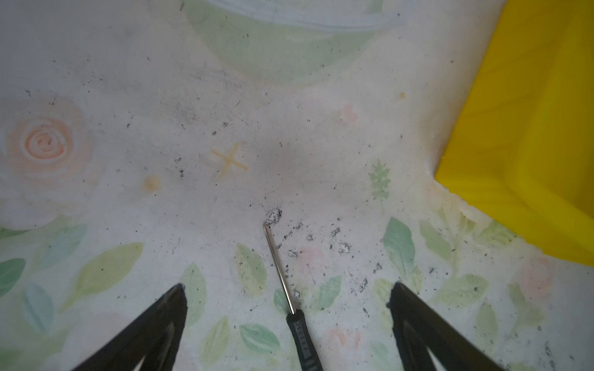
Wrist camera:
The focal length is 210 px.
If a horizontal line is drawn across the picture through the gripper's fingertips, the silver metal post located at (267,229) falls above it.
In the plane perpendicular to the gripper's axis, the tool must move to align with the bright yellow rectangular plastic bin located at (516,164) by 15.1 centimeters to the right and 3.5 centimeters up.
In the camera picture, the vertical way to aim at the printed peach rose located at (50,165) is up.
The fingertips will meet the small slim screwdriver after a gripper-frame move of 0.5 centimeters to the right, 8.8 centimeters down and 4.6 centimeters forward.
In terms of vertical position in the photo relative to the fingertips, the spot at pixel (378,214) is further up.
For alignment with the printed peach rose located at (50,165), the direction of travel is left.
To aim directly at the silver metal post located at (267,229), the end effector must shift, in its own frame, down.
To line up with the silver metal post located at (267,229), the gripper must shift left.
